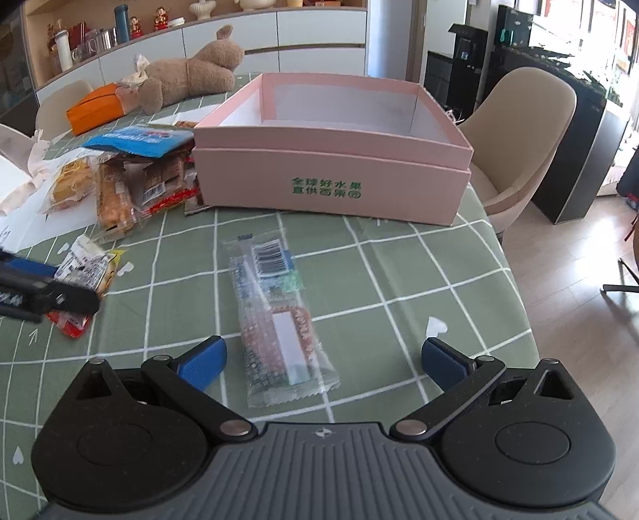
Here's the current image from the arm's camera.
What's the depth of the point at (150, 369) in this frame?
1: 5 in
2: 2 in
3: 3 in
3

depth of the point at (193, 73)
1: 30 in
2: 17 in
2

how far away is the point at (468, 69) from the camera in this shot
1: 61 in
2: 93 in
1

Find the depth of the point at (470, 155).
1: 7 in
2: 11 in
1

